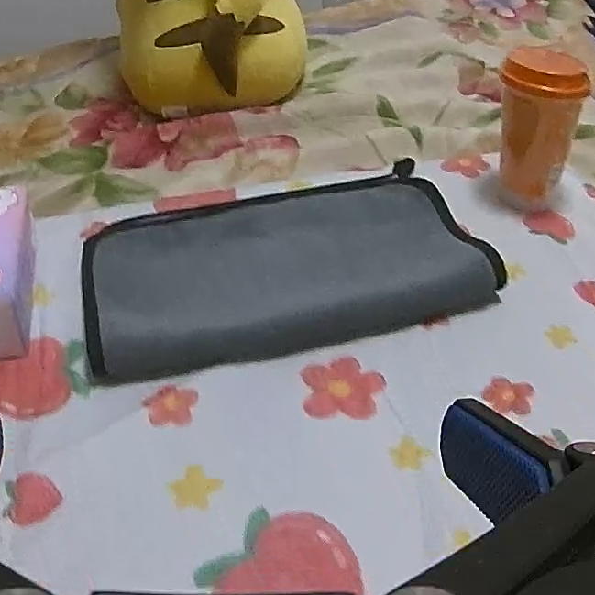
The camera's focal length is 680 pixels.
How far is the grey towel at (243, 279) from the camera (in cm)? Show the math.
Real size ~ 30.0 cm
Opposite edges: (82, 314), (467, 231)
Size in the image = sqrt((467 - 82)**2 + (314 - 231)**2) = 394 px
Distance = focal length * real size / size in the image = 680 * 30.0 / 394 = 51.8 cm
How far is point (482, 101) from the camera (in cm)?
79.7
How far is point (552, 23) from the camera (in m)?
1.007
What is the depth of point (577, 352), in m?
0.420
